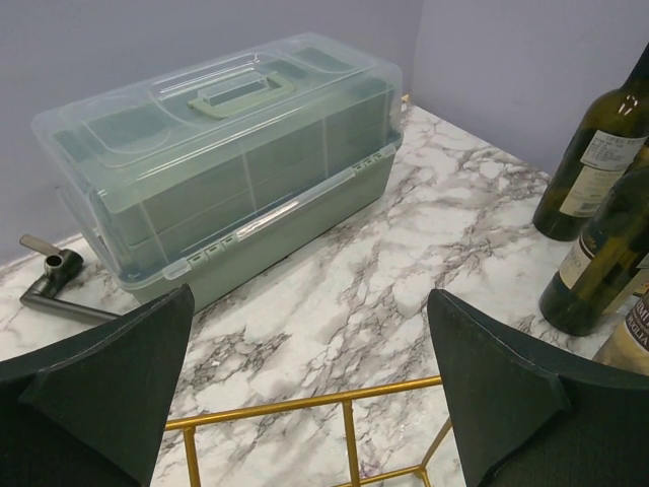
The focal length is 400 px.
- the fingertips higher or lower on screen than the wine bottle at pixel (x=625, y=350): higher
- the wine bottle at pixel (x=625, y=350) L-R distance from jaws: right 260 millimeters
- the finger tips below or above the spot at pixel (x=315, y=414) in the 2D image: above
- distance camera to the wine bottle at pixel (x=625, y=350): 334 millimeters
